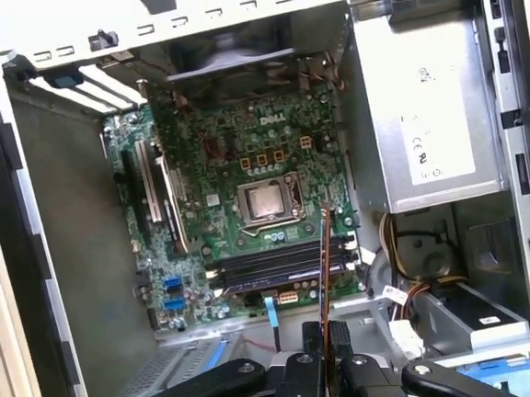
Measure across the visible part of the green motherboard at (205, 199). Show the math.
Physical size ≈ 24.4 cm
Edges: (124, 215), (345, 173)
Size in pixels = √((345 − 124)² + (215 − 173)²) = 225 px
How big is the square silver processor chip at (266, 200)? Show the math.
Physical size ≈ 6.6 cm
Edges: (239, 205), (300, 194)
Size in pixels = √((300 − 239)² + (205 − 194)²) = 62 px
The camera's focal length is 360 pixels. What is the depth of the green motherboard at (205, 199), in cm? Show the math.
Depth = focal length × physical size / size in pixels = 360 × 24.4 / 225 = 39.0 cm
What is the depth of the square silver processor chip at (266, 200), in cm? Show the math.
Depth = focal length × physical size / size in pixels = 360 × 6.6 / 62 = 38.3 cm
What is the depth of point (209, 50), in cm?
24.3
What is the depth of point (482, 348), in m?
0.249
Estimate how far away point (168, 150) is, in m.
0.329
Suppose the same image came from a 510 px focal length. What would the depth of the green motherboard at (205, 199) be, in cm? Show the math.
Depth = focal length × physical size / size in pixels = 510 × 24.4 / 225 = 55.3 cm
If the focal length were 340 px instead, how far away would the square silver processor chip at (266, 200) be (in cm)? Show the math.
Depth = focal length × physical size / size in pixels = 340 × 6.6 / 62 = 36.2 cm
